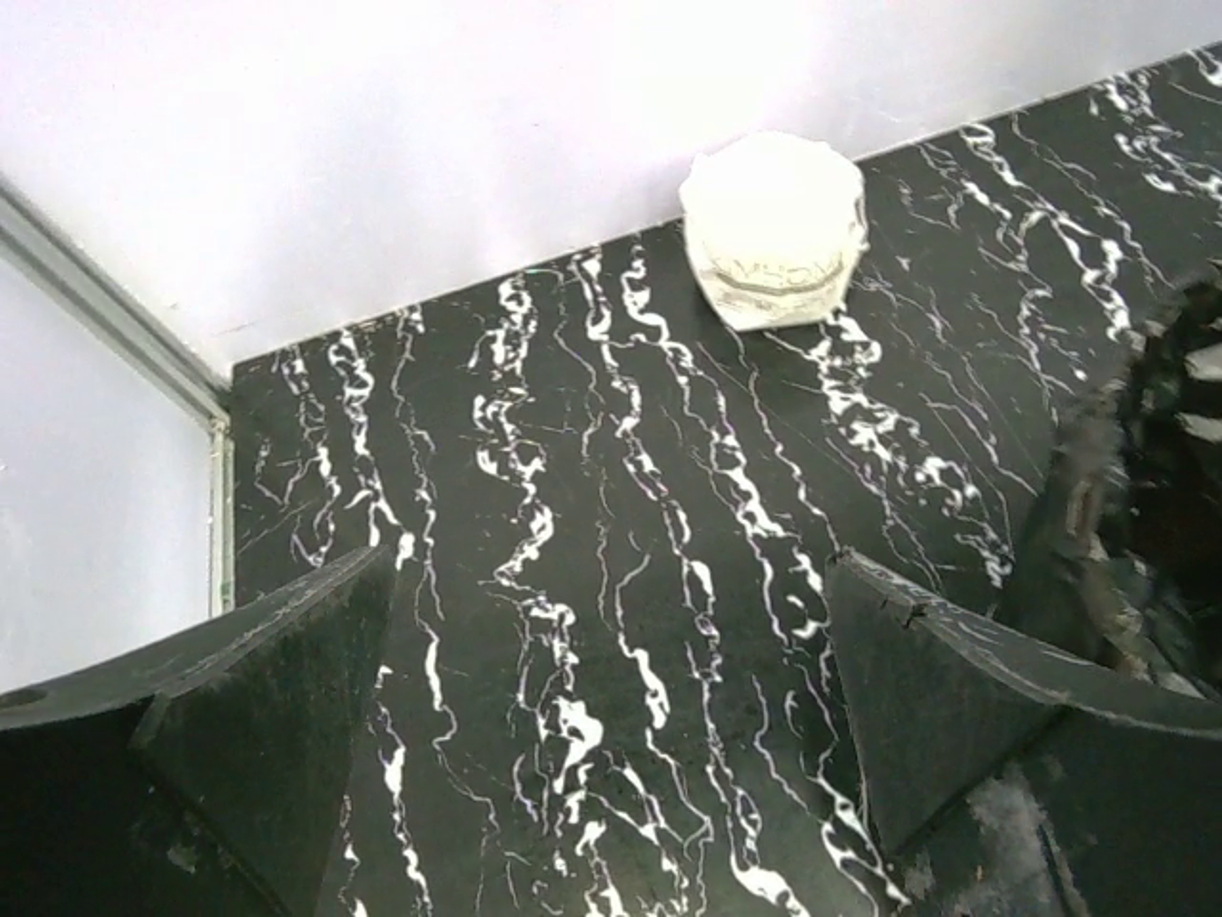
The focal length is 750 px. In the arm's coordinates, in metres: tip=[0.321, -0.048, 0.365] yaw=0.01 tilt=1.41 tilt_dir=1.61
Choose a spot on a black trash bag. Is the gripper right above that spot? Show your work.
Black trash bag: pixel (1114, 581)
Spot straight below the gripper: (705, 794)
Offset right in the image ≈ 0.131 m
Offset up in the image ≈ 0.019 m
Image right, in the arm's axes = (cos(yaw), sin(yaw)) = (cos(0.01), sin(0.01)) = (1.000, 0.010)
Image up, in the arm's axes = (-sin(yaw), cos(yaw)) = (-0.010, 1.000)
Move = offset right × image right + offset up × image up = 0.131 × (1.000, 0.010) + 0.019 × (-0.010, 1.000) = (0.131, 0.020) m
Goal = tip + move = (0.321, -0.048) + (0.131, 0.020) = (0.452, -0.028) m
Length of the move = √(0.131² + 0.020²) = 0.133 m
Lined up (within 0.02 m)? 0.133 ≥ 0.02, so no
